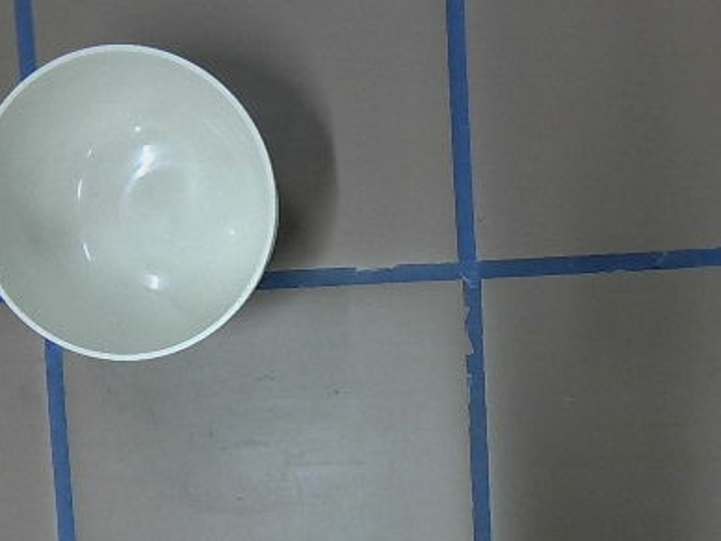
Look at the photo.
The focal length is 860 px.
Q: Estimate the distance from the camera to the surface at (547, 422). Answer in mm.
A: 465 mm
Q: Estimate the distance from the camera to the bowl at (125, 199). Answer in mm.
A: 493 mm
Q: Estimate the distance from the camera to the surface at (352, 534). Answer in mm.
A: 481 mm
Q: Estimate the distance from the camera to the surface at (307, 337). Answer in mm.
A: 484 mm
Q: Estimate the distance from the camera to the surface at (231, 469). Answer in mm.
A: 491 mm
